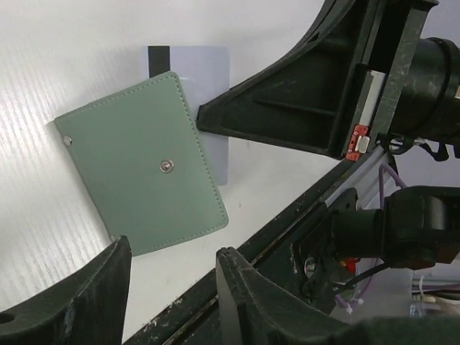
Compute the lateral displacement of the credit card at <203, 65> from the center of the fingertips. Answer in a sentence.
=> The lateral shift required before the jaws line up with the credit card at <203, 65> is 14 mm right.
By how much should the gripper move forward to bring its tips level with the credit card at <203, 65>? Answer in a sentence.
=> The approach depth from the fingertips to the credit card at <203, 65> is about 120 mm.
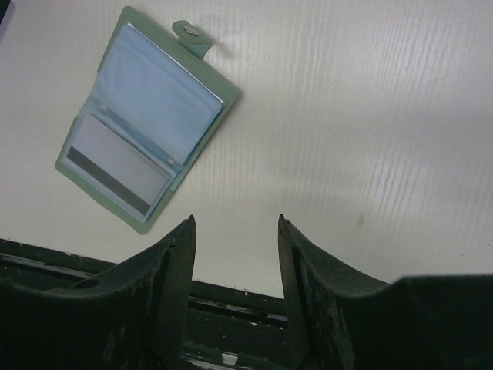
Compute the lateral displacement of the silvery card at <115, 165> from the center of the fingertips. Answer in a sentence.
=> The lateral shift required before the jaws line up with the silvery card at <115, 165> is 110 mm left.
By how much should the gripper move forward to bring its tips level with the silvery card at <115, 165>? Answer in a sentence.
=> The approach depth from the fingertips to the silvery card at <115, 165> is about 104 mm.
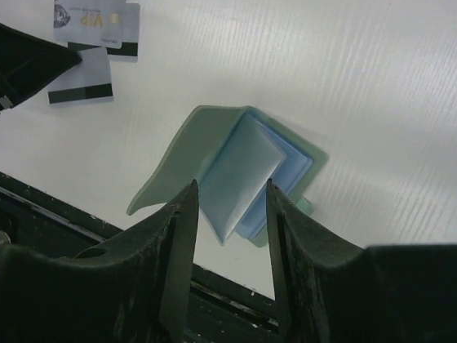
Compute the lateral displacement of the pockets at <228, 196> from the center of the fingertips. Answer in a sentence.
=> The lateral shift required before the jaws line up with the pockets at <228, 196> is 6 mm left.
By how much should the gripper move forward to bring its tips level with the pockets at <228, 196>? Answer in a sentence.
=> The approach depth from the fingertips to the pockets at <228, 196> is about 56 mm.
